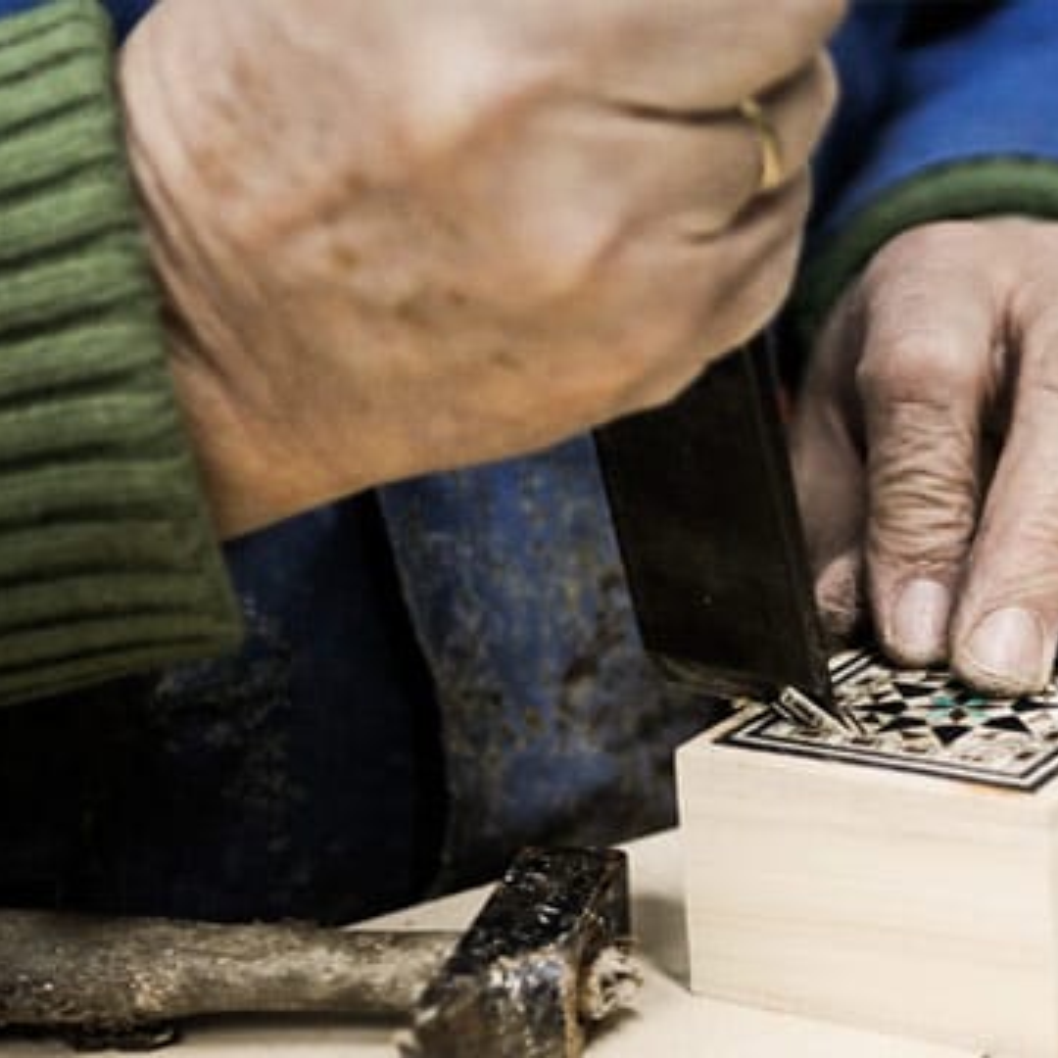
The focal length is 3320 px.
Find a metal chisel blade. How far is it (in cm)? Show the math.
Location: (718, 536)
Edge pixels: (689, 389), (750, 697)
Span in the image = √((750 − 689)² + (697 − 389)²) = 314 px
Physical span ≈ 6.8 cm
Depth = focal length × physical span ÷ span in the image = 3320 × 6.8 ÷ 314 = 71.9 cm
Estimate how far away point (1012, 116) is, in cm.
91.9
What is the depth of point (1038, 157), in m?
0.895
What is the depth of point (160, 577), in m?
0.666
